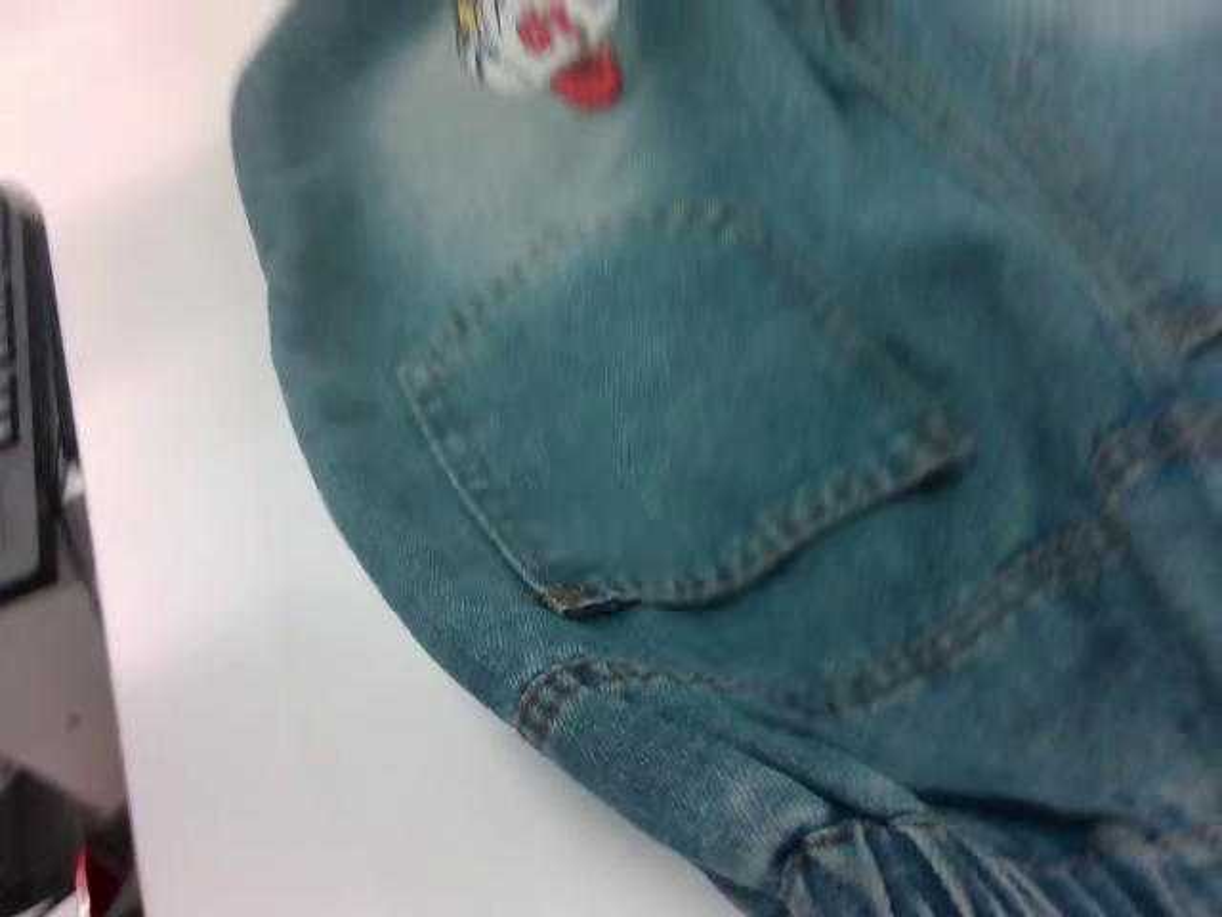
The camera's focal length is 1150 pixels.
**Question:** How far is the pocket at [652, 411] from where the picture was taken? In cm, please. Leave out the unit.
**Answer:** 31.3

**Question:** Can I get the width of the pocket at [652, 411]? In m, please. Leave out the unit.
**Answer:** 0.113

